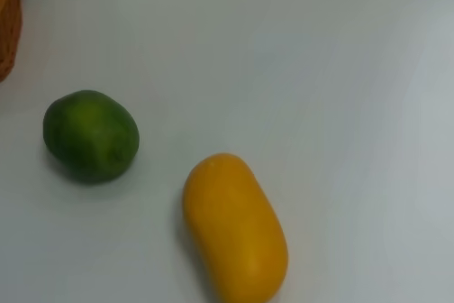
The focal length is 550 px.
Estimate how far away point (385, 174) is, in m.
0.353
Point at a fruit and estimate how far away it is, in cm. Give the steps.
Position in the image: (90, 135)
Edge pixels: (59, 99), (124, 172)
Span in the image = √((124 - 59)² + (172 - 99)²) = 98 px
Real span ≈ 5.4 cm
Depth = focal length · real span / span in the image = 550 · 5.4 / 98 = 30.3 cm
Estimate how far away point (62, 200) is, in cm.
34.0
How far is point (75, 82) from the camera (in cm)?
38.0
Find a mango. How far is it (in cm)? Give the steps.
Position in the image: (234, 231)
Edge pixels: (205, 159), (265, 302)
Span in the image = √((265 - 205)² + (302 - 159)²) = 155 px
Real span ≈ 8.7 cm
Depth = focal length · real span / span in the image = 550 · 8.7 / 155 = 30.9 cm
